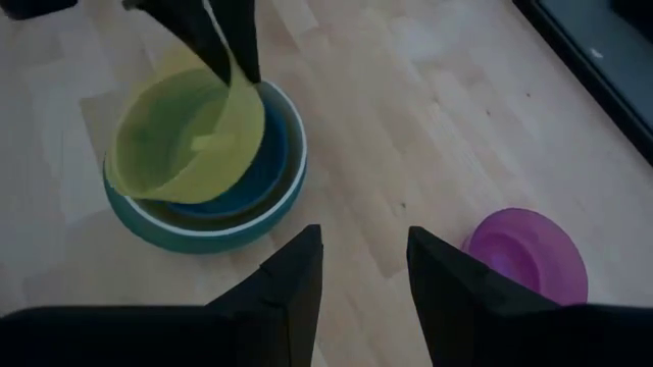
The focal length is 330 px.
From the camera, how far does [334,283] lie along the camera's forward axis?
1.084ft

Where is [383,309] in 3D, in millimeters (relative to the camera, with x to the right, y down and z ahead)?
(55, 124, 327)

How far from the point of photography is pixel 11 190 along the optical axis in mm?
326

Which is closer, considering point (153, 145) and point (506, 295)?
point (506, 295)

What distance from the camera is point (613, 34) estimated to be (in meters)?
1.67

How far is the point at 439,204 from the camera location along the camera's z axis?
1.229 feet

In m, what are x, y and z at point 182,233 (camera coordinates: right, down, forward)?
(-0.110, 0.037, 0.248)

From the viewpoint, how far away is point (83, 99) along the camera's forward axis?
1.217 ft

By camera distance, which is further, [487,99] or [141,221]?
[487,99]

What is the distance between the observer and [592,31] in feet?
5.47

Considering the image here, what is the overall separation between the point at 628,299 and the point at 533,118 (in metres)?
0.23

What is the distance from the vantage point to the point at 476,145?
0.41m

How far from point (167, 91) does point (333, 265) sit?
0.22 metres

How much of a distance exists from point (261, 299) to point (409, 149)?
1.173ft

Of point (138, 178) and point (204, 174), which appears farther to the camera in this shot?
point (138, 178)

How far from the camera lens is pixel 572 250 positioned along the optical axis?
323 mm

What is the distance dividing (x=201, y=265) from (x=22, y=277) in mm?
157
